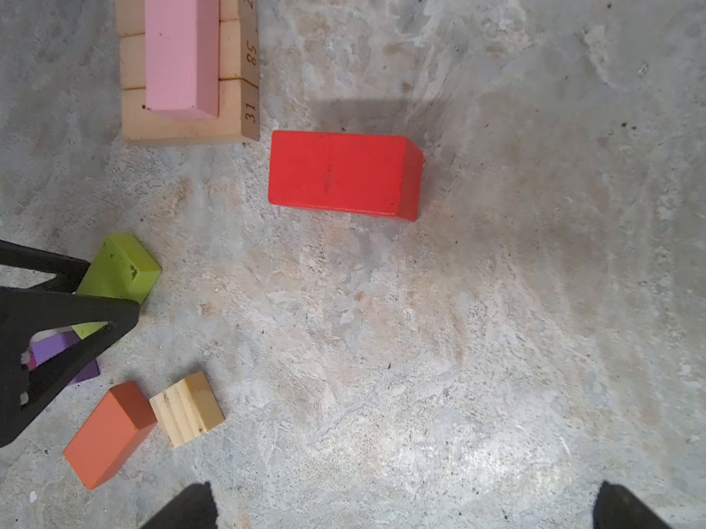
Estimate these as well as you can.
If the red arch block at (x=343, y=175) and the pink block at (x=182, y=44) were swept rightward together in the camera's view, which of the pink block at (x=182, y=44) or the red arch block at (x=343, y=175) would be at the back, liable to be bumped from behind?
The pink block
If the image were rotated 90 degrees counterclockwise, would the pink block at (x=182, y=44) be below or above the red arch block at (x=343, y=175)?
Below
